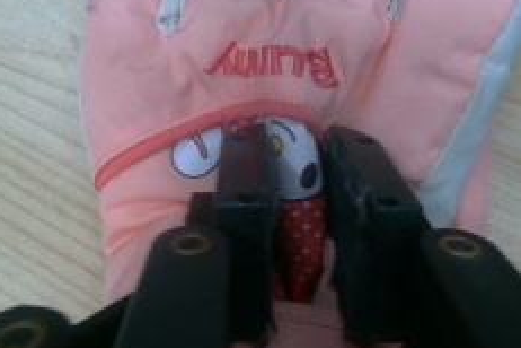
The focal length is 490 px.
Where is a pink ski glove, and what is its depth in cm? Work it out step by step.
Location: (276, 7)
Opposite edges: (82, 87), (504, 87)
Size in the image = 504 - 82 = 422 px
Real size: about 8.8 cm
Depth = focal length * real size / size in the image = 490 * 8.8 / 422 = 10.2 cm
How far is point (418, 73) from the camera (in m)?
0.103
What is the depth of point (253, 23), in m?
0.101
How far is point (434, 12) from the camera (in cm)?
10.4
